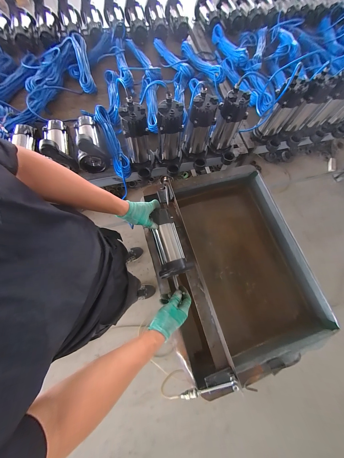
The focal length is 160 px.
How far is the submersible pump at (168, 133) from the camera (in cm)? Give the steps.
Edges: (170, 93), (169, 174)
Real size ≈ 31.1 cm
Apparent size = √((170 − 169)² + (174 − 93)²) = 81 px
Distance = focal length × real size / apparent size = 160 × 31.1 / 81 = 61.4 cm
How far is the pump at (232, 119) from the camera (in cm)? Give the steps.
Edges: (238, 83), (216, 154)
Real size ≈ 30.7 cm
Apparent size = √((238 − 216)² + (154 − 83)²) = 74 px
Distance = focal length × real size / apparent size = 160 × 30.7 / 74 = 66.4 cm
